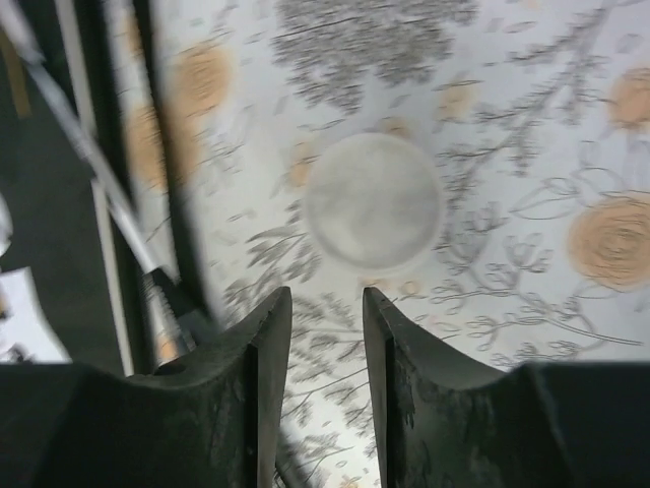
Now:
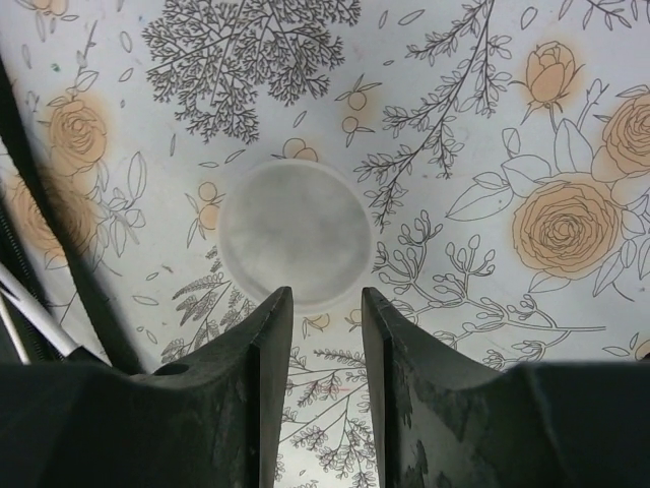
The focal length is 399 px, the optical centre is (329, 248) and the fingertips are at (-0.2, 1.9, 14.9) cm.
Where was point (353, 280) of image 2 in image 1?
[412, 255]
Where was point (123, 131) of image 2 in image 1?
[240, 86]
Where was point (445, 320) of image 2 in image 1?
[489, 307]
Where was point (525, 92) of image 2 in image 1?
[610, 110]
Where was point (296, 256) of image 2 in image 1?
[367, 223]
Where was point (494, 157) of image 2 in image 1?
[568, 165]
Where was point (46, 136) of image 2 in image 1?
[173, 80]
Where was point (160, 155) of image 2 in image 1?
[267, 112]
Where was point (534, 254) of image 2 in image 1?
[587, 261]
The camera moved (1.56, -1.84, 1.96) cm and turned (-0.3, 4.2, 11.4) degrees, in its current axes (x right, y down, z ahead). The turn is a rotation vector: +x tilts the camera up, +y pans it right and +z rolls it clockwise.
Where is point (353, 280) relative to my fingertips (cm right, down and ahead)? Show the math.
Same point in image 1: (412, 255)
Lens distortion: small
With the camera's turn undone = (412, 255) rotated by (0.3, -4.2, -11.4) degrees = (382, 239)
Shift in y = 239 − 280 = -41 px
Pixels from centre = 239 − 248 = -9 px
Depth = (focal length × move down − pixels from centre × move ahead) / shift = (399 × (-1.84) − (-9) × 1.96) / (-41) = (-734.16 − (-17.64)) / (-41) = -716.52 / (-41) = 17.5 cm
Right of the camera = (x − centre x) × depth / focal length = (353 − 329) × 17.5 / 399 = 1.1 cm
Down from the camera = (y − centre y) × depth / focal length = (280 − 248) × 17.5 / 399 = 1.4 cm
Offset = (right, down, depth) − fingertips = (1.1, 1.4, 17.5) − (-0.2, 1.9, 14.9) = (1.3, -0.5, 2.6) cm
If I closed now, would that point be between the fingertips? no
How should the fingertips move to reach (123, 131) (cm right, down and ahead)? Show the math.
Same point in image 1: (240, 86)
Lens distortion: small
With the camera's turn undone = (240, 86) rotated by (0.3, -4.2, -11.4) degrees = (177, 104)
Shift in x = 177 − 123 = 54 px
Pixels from centre = 177 − 329 = -152 px
Depth = (focal length × move right − pixels from centre × move ahead) / shift = (399 × 1.56 − (-152) × 1.96) / 54 = (622.44 − (-297.92)) / 54 = 920.36 / 54 = 17.0 cm
Right of the camera = (x − centre x) × depth / focal length = (123 − 329) × 17.0 / 399 = -8.8 cm
Down from the camera = (y − centre y) × depth / focal length = (131 − 248) × 17.0 / 399 = -5.0 cm
Offset = (right, down, depth) − fingertips = (-8.8, -5.0, 17.0) − (-0.2, 1.9, 14.9) = (-8.6, -6.9, 2.1) cm
If I closed now, would that point be between the fingertips? no
